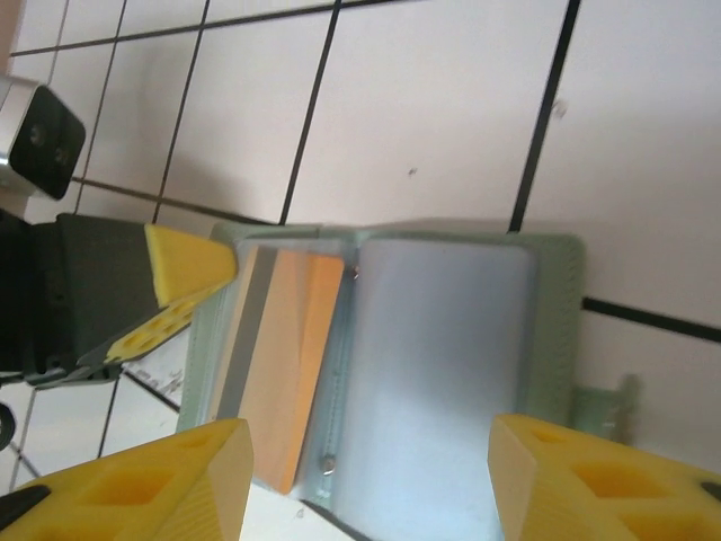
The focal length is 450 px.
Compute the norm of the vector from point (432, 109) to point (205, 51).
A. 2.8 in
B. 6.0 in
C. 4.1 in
B
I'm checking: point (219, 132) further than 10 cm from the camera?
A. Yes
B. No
A
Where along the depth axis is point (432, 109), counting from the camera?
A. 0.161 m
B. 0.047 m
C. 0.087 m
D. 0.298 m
A
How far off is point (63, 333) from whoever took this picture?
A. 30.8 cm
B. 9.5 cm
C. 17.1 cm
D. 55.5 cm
C
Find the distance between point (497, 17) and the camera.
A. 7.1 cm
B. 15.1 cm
B
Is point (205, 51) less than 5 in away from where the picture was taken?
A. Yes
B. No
B
